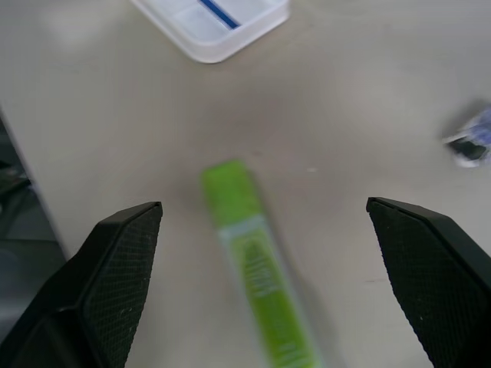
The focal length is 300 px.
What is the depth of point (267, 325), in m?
0.141
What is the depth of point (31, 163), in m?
0.190
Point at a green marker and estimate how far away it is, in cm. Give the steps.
Position in the image: (244, 233)
Edges: (237, 278), (279, 262)
Size in pixels = sqrt((279 - 237)**2 + (278 - 262)**2) = 45 px
Actual size ~ 2.3 cm
Distance from the camera = focal length * actual size / size in pixels = 300 * 2.3 / 45 = 15.3 cm
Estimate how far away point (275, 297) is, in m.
0.147
